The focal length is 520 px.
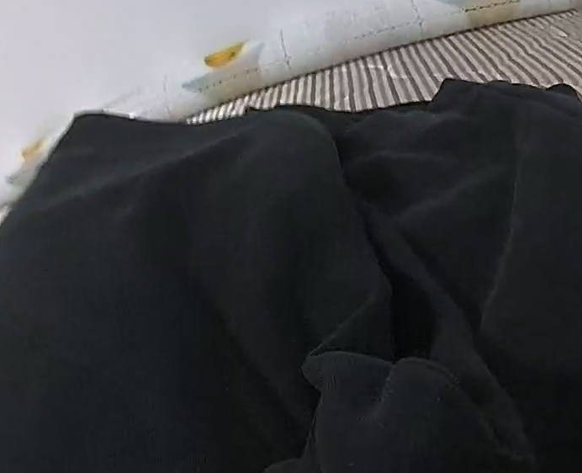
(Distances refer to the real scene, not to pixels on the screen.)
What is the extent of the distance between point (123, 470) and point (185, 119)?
1.396 ft

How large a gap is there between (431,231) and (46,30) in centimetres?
52.9

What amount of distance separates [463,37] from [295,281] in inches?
15.00

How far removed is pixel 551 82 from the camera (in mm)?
315

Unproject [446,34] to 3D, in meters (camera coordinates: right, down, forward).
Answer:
(0.138, -0.193, 0.446)

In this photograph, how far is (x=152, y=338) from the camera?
0.487 feet

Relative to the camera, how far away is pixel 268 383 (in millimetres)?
133

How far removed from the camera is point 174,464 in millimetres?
123

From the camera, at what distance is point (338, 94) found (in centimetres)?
41.2

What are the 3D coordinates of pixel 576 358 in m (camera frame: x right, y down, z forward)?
(0.072, 0.030, 0.114)

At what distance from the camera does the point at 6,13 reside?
0.492 meters

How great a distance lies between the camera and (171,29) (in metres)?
0.507

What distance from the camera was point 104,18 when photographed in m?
0.502

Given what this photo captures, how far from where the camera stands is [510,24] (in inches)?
17.03

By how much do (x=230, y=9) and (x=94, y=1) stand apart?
152 millimetres

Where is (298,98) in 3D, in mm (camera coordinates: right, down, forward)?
(4, -117, 434)
